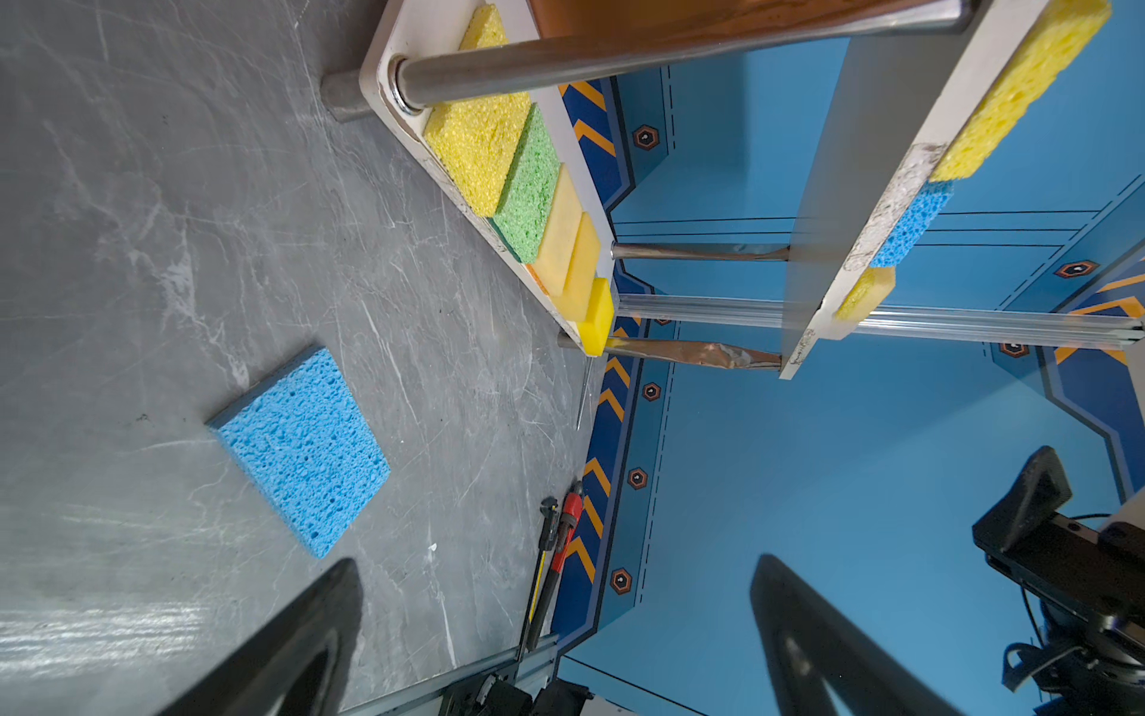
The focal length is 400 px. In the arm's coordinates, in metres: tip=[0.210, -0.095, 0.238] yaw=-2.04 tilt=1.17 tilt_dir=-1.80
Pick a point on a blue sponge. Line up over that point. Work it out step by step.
Blue sponge: pixel (299, 448)
Going straight down, the gripper lands at: (87, 419)
Offset right in the image ~ 0.081 m
Offset up in the image ~ -0.049 m
Image right, in the arm's axes = (cos(yaw), sin(yaw)) = (cos(-2.04), sin(-2.04)) = (-0.452, -0.892)
Image up, in the arm's axes = (-sin(yaw), cos(yaw)) = (0.892, -0.452)
Move = offset right * image right + offset up * image up = 0.081 * (-0.452, -0.892) + (-0.049) * (0.892, -0.452) = (-0.080, -0.050) m
Target = tip + move = (0.210, -0.095) + (-0.080, -0.050) = (0.130, -0.145) m
Length of the move = sqrt((-0.080)**2 + (-0.050)**2) = 0.094 m
Lined up already (within 0.02 m)? 0.094 >= 0.02, so no
